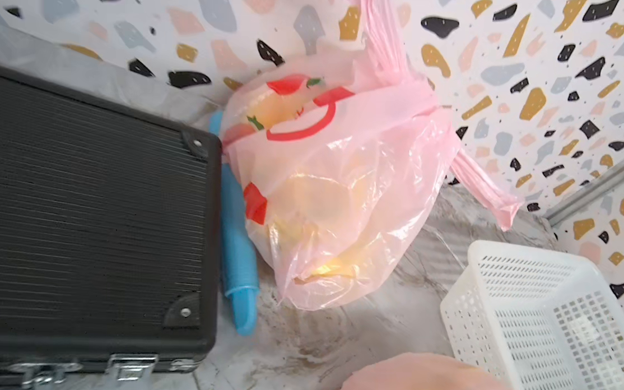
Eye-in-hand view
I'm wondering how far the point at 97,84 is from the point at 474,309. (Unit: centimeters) approximately 45.8 cm
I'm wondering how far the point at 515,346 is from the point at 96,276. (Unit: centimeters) approximately 52.9 cm
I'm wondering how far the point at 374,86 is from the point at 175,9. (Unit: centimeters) approximately 23.0 cm
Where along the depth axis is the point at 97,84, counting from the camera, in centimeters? approximately 43.2 cm
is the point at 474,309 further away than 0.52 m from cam no
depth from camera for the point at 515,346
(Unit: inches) approximately 20.0 in
